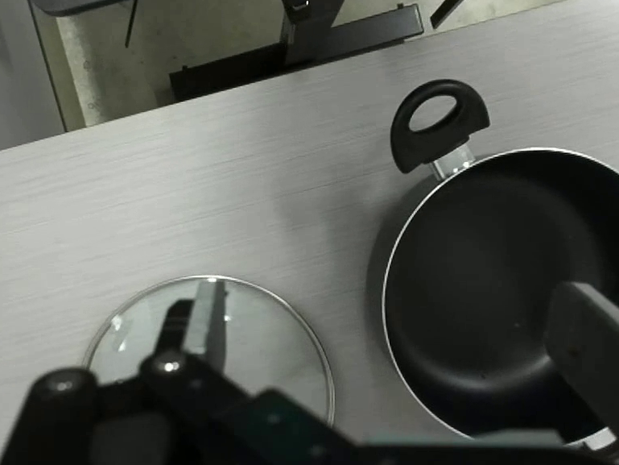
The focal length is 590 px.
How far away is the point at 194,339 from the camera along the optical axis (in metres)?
0.13

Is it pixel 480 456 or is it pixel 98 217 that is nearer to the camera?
pixel 480 456

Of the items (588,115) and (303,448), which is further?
(588,115)

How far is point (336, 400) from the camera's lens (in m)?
0.58

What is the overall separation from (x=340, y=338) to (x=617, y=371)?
1.490 ft

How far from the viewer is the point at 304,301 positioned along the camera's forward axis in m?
0.58

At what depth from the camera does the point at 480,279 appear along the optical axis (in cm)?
57.2

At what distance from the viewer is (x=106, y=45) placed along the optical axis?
1.48 meters

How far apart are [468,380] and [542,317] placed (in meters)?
0.09

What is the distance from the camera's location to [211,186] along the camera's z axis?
0.57 metres

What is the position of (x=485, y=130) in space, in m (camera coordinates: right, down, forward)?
(0.169, -0.099, 0.583)

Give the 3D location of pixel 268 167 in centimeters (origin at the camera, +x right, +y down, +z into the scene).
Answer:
(-4.0, -6.3, 57.2)

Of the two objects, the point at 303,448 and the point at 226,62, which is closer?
the point at 303,448

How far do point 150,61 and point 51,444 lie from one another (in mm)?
1522

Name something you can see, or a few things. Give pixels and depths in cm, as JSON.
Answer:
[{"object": "lid", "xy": [277, 348], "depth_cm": 57.5}]

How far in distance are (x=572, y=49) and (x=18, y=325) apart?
598 mm

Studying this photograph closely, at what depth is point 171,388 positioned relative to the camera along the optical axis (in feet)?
0.35

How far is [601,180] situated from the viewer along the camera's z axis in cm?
49.2
